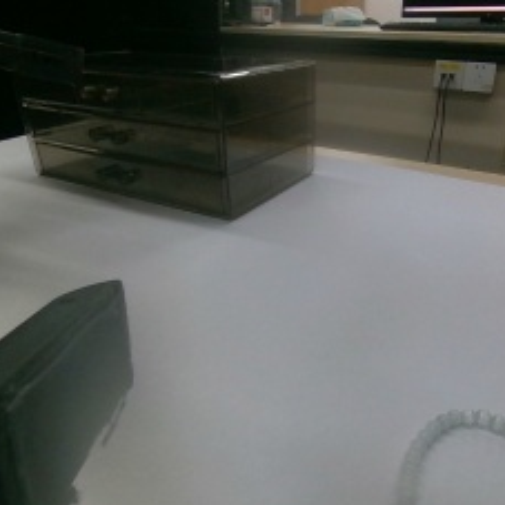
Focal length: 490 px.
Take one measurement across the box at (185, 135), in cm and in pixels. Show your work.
Actual size ~ 25.8 cm
Opposite edges: (27, 128), (312, 141)
Size in the image = sqrt((312 - 27)**2 + (141 - 128)**2) = 285 px
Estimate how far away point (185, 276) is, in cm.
29.1
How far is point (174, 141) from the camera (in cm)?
35.8
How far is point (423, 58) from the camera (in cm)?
142.9
